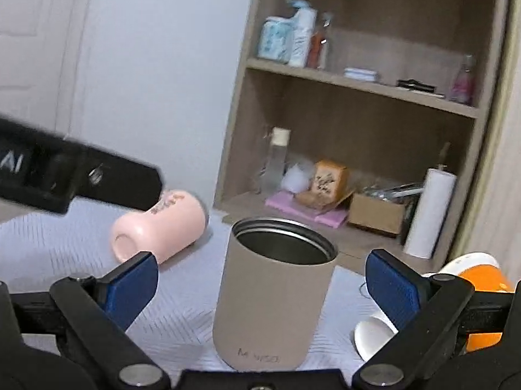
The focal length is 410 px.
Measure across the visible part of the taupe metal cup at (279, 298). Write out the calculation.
True size ≈ 7.0 cm
Edges: (220, 287), (322, 306)
Apparent size = √((322 - 220)² + (306 - 287)²) = 104 px
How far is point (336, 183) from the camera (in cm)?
94.3
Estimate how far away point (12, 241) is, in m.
0.363
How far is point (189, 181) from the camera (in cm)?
131.9
